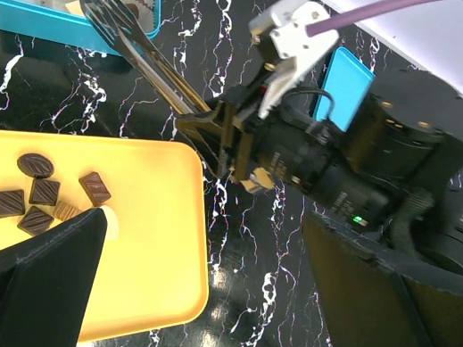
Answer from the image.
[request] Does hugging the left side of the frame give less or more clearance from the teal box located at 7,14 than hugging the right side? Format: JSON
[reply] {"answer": "less"}
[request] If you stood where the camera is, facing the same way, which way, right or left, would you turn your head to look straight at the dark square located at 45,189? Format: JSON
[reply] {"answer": "left"}
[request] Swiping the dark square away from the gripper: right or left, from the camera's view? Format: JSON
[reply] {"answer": "left"}
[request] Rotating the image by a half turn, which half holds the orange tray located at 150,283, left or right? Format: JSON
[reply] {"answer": "right"}
